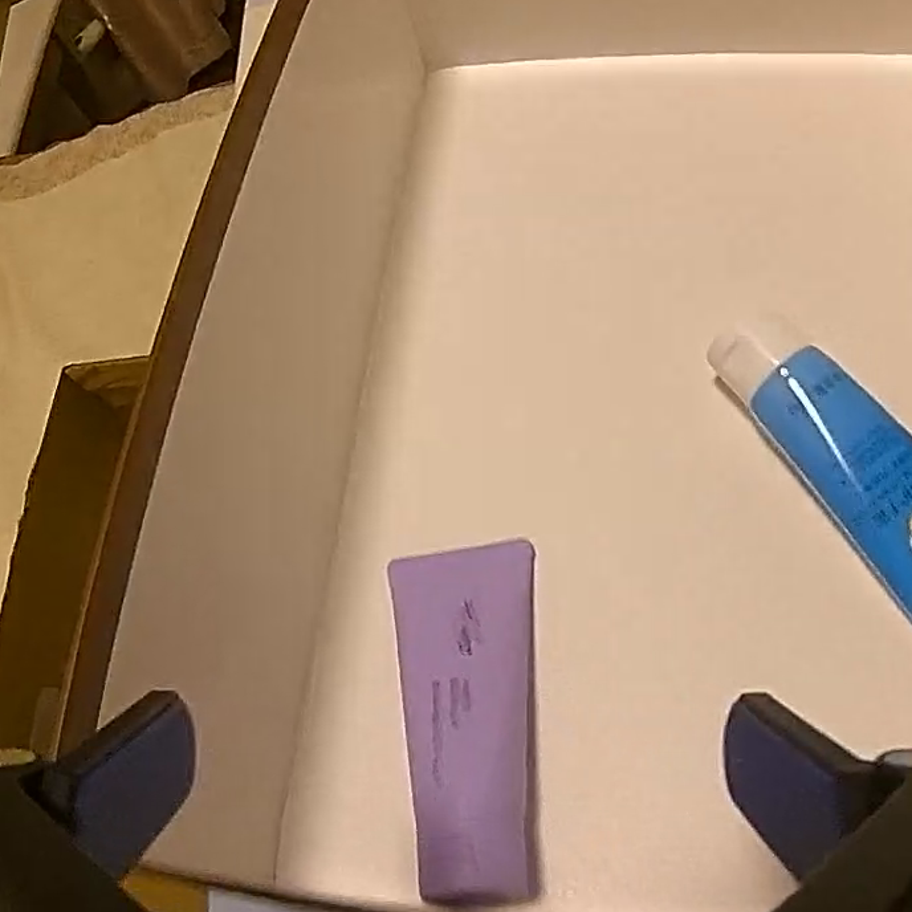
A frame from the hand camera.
**Question:** After turning the image 90 degrees clockwise, is the purple tube below or above the white cap at (748,358)?
**Answer:** Above.

**Question:** If the purple tube tows the white cap at (748,358) behind it, which way is the pair heading in the image, left or right?
**Answer:** Left.

